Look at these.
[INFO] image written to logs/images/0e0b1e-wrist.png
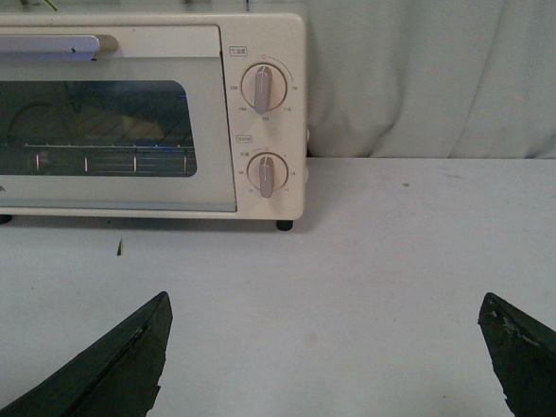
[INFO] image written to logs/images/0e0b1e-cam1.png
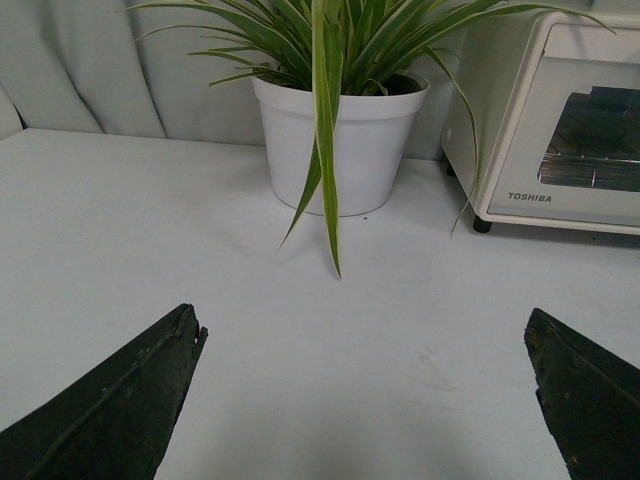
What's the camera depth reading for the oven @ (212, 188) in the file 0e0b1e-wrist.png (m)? 0.348
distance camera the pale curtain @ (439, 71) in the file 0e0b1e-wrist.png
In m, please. 0.464
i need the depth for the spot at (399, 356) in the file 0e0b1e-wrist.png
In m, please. 0.258
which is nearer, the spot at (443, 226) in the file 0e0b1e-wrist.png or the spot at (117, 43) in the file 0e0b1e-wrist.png spot at (117, 43) in the file 0e0b1e-wrist.png
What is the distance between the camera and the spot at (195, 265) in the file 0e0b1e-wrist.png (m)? 0.344
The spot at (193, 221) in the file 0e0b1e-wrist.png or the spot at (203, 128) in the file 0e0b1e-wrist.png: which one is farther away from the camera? spot at (193, 221) in the file 0e0b1e-wrist.png
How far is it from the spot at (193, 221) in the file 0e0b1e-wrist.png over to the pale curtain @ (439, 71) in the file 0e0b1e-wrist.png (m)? 0.350
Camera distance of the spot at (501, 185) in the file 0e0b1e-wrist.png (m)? 0.469
